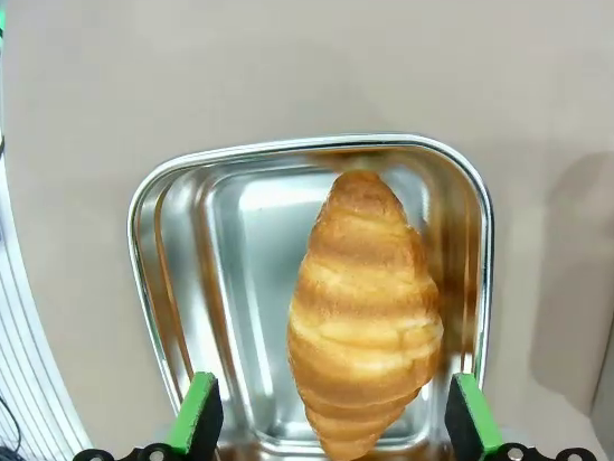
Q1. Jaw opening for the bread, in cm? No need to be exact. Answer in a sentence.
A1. It measures about 6 centimetres.

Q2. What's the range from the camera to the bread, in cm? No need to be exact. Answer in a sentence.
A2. The camera is 15 centimetres from the bread.

